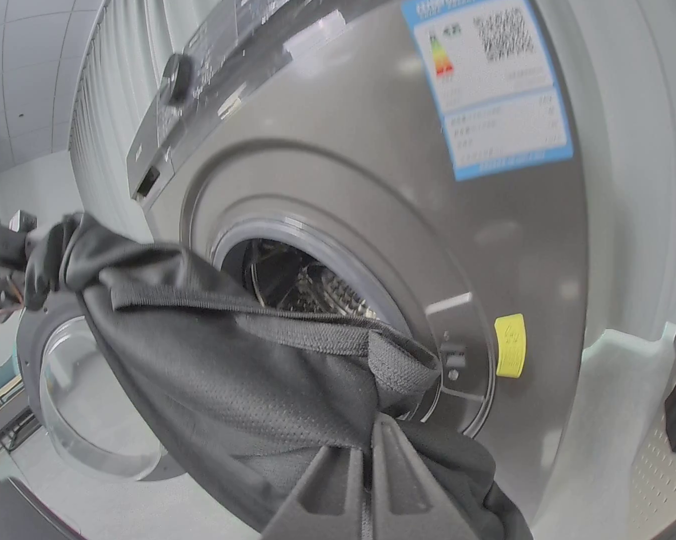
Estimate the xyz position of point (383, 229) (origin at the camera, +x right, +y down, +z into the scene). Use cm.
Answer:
(3.3, -2.9, 18.7)

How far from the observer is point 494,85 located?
0.103 m

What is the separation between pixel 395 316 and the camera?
0.686 ft

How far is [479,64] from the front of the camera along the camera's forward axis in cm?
10.1

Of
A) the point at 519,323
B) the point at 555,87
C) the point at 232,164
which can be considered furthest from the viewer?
the point at 232,164

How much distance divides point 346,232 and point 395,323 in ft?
0.279

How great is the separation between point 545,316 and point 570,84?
0.136 m

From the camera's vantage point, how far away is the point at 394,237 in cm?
18.5

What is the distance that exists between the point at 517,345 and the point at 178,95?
0.376 m

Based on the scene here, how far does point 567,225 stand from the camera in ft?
0.361

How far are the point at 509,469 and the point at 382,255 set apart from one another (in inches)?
11.32

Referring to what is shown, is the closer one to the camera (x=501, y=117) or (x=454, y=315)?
(x=501, y=117)

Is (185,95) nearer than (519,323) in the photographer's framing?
No

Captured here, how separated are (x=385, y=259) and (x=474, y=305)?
2.92 inches

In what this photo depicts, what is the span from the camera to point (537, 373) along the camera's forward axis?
6.07 inches

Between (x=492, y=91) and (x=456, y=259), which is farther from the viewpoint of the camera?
(x=456, y=259)

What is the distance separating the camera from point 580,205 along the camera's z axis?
0.335 ft

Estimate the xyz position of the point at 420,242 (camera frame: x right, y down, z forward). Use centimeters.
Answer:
(5.7, -1.9, 17.4)

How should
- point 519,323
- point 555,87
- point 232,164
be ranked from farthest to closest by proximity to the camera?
1. point 232,164
2. point 519,323
3. point 555,87

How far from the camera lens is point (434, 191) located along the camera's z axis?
14.7cm

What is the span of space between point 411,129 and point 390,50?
0.050 metres

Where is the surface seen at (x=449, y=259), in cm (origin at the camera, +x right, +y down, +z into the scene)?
(7.5, -0.7, 16.6)

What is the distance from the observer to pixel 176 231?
14.15 inches
